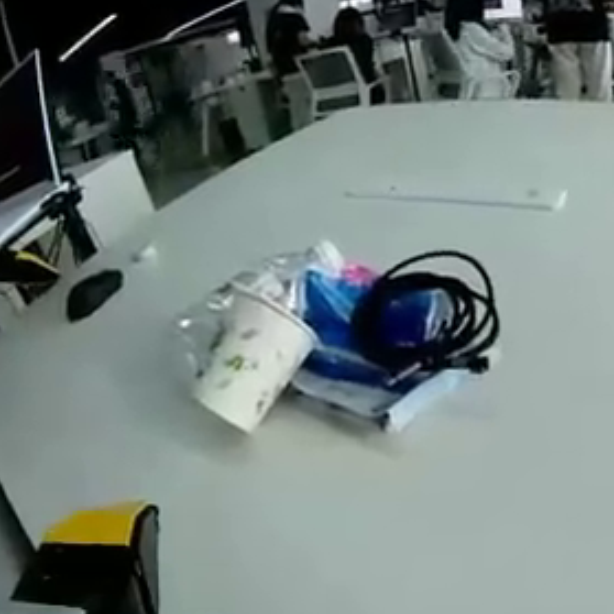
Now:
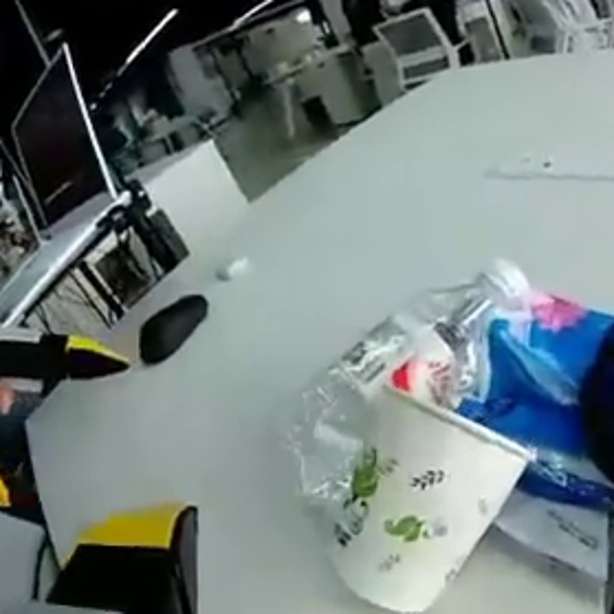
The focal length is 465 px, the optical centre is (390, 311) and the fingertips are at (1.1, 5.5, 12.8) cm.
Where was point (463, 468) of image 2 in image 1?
[270, 330]
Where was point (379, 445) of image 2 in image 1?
[226, 320]
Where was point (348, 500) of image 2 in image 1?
[204, 355]
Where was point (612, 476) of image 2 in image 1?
[369, 358]
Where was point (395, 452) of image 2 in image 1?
[233, 321]
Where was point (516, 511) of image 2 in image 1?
[310, 382]
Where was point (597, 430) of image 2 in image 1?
[363, 333]
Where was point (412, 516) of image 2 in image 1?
[239, 354]
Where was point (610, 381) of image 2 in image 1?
[376, 304]
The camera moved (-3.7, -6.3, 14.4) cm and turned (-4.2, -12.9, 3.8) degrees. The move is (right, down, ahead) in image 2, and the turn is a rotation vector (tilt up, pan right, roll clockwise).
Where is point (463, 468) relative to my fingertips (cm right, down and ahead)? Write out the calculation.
Same point in image 1: (270, 330)
Lens distortion: small
Without the rotation = (270, 330) rotated by (4.2, 12.9, -3.8) degrees = (378, 300)
Parallax in y = 300 − 468 = -168 px
Pixels from centre = 300 − 311 = -11 px
Depth = (focal length × move down − pixels from centre × move ahead) / parallax = (465 × (-6.3) − (-11) × 14.4) / (-168) = (-2929.5 − (-158.4)) / (-168) = -2771.1 / (-168) = 16.5 cm
Right of the camera ≈ 2.7 cm
Down from the camera ≈ 5.9 cm
From the fingertips = (right, down, depth) − fingertips = (2.7, 5.9, 16.5) − (1.1, 5.5, 12.8) = (1.6, 0.4, 3.7) cm
Between the fingers? no
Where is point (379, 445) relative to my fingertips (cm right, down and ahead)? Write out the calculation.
Same point in image 1: (226, 320)
Lens distortion: small
Without the rotation = (226, 320) rotated by (4.2, 12.9, -3.8) degrees = (337, 293)
Parallax in y = 293 − 445 = -152 px
Pixels from centre = 293 − 311 = -18 px
Depth = (focal length × move down − pixels from centre × move ahead) / parallax = (465 × (-6.3) − (-18) × 14.4) / (-152) = (-2929.5 − (-259.2)) / (-152) = -2670.3 / (-152) = 17.6 cm
Right of the camera = (x − centre x) × depth / focal length = (379 − 390) × 17.6 / 465 = -0.4 cm
Down from the camera = (y − centre y) × depth / focal length = (445 − 311) × 17.6 / 465 = 5.1 cm
From the fingertips = (right, down, depth) − fingertips = (-0.4, 5.1, 17.6) − (1.1, 5.5, 12.8) = (-1.5, -0.4, 4.8) cm
Between the fingers? no
